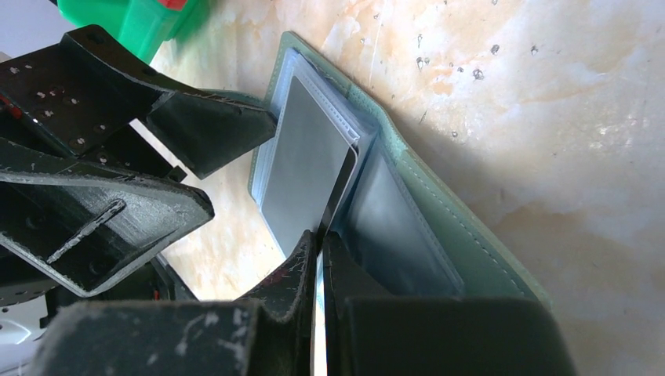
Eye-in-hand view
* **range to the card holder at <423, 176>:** 11.0 cm
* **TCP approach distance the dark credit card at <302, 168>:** 2.5 cm
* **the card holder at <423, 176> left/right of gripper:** Right
